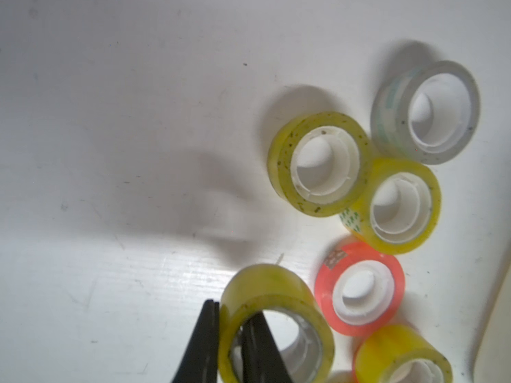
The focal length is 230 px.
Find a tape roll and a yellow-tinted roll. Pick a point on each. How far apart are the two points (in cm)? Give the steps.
Tape roll: pixel (323, 200), depth ≈ 11.6 cm
Yellow-tinted roll: pixel (394, 357), depth ≈ 13.0 cm
Gap in the image plane ≈ 9.6 cm
Depth gap = 13.0 − 11.6 = 1.4 cm
Straight-line distance = √(gap in the image plane² + depth gap²) = √(9.6² + 1.4²) = 9.7 cm
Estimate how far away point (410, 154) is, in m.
0.117
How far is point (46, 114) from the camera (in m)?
0.107
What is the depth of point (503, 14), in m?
0.128
